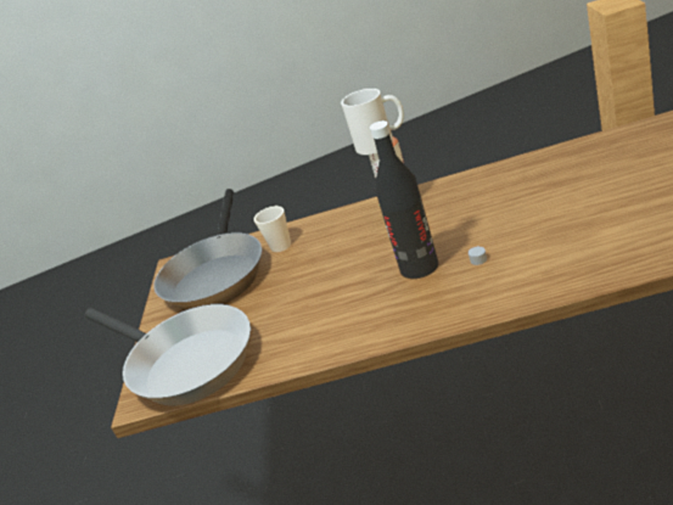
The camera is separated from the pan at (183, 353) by 1.38 m.
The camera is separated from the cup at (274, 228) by 1.55 m.
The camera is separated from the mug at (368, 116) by 1.45 m.
